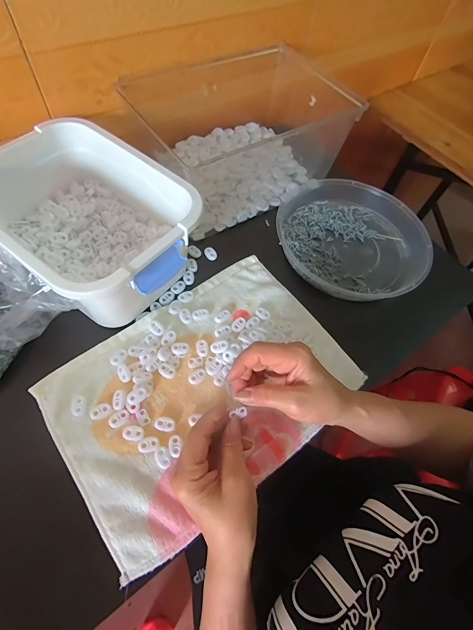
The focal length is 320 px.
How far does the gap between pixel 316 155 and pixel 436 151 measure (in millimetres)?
353

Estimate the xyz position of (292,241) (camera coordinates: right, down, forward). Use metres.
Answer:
(0.087, -0.115, 0.505)

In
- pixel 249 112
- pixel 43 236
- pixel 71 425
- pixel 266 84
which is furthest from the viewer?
pixel 249 112

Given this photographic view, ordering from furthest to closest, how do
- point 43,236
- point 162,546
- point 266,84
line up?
point 266,84 → point 43,236 → point 162,546

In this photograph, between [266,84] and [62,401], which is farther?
[266,84]

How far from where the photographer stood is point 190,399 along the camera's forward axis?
376 mm

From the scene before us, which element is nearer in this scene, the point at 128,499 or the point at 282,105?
the point at 128,499

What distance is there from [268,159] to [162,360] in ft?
1.36

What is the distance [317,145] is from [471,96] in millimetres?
621

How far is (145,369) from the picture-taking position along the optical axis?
0.38m

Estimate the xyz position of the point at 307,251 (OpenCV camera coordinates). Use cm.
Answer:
(10.9, -9.8, 50.1)

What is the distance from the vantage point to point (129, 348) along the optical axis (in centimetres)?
39.5

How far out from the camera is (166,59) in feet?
1.51

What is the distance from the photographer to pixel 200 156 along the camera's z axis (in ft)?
1.76

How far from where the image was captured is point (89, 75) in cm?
41.8

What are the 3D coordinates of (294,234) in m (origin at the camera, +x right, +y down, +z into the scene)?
(0.092, -0.128, 0.516)

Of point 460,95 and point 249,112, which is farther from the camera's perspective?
point 460,95

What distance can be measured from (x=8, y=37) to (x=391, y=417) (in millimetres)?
570

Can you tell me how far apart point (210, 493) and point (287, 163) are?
0.55 metres

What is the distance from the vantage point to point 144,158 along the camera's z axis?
39.7 cm

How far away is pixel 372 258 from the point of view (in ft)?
1.69

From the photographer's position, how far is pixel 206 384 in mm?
386

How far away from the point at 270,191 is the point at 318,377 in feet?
1.20
